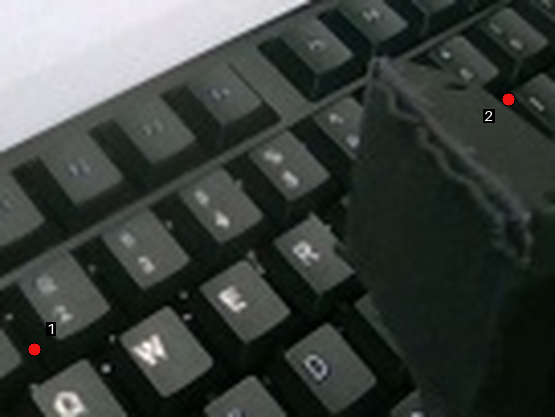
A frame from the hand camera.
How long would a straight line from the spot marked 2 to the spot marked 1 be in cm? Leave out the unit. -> 12.6
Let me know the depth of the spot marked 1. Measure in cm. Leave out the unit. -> 15.4
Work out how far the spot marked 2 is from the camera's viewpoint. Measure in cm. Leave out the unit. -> 21.9
